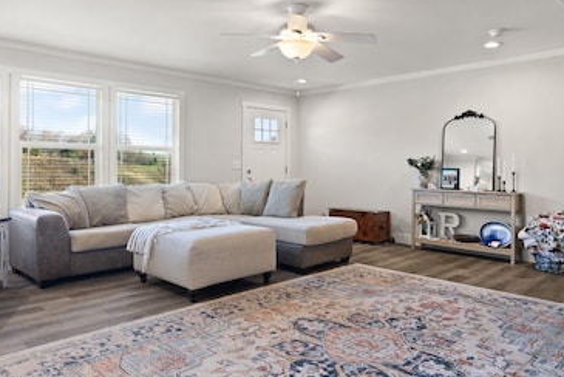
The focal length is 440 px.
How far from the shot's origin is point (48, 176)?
5.05 meters

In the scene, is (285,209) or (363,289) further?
(285,209)

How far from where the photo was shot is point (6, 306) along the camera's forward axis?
346cm

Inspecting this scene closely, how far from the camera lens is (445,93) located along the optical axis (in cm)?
590

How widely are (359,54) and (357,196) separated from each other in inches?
101

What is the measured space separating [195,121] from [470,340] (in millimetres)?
4689

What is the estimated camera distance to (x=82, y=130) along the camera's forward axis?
5.28m

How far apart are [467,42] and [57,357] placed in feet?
15.2

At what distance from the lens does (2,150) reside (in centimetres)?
464

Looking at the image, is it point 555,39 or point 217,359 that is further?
point 555,39

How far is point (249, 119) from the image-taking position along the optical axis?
22.9 ft

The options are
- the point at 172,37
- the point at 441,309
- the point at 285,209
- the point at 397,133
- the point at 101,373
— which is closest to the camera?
the point at 101,373

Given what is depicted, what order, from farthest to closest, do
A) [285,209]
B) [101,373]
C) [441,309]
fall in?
[285,209] → [441,309] → [101,373]

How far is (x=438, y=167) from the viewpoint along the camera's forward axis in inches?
236

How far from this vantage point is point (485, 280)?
4296mm

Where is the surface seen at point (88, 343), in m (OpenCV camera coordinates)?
(-1.19, 0.95, 2.71)

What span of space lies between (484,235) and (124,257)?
4328 millimetres

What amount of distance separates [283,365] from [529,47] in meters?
4.43

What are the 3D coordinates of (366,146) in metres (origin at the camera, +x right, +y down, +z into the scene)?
(1.33, -0.68, 6.82)

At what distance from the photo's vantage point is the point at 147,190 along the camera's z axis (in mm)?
5290

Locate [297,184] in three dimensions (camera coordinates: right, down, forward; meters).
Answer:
(0.19, -0.06, 5.44)

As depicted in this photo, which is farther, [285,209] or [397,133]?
[397,133]

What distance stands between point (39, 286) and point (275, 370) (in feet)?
8.92
